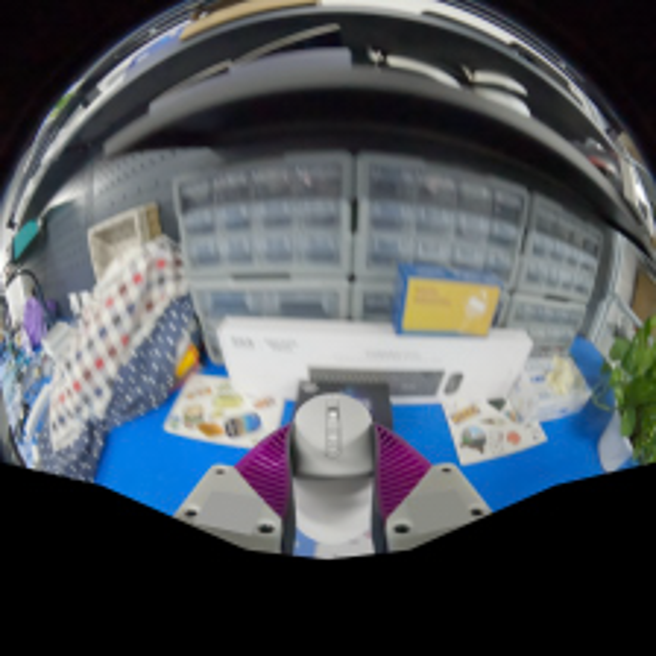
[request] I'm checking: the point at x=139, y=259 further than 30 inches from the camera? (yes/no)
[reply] No.
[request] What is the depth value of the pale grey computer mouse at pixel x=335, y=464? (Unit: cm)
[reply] 12.3 centimetres.
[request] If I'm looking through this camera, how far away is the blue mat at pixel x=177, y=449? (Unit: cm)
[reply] 32.8 centimetres.
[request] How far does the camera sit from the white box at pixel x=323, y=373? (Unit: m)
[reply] 0.396 metres.
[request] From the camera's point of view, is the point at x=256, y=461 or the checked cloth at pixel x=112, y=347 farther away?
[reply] The checked cloth at pixel x=112, y=347.
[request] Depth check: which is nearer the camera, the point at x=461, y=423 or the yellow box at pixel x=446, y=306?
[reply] The yellow box at pixel x=446, y=306.
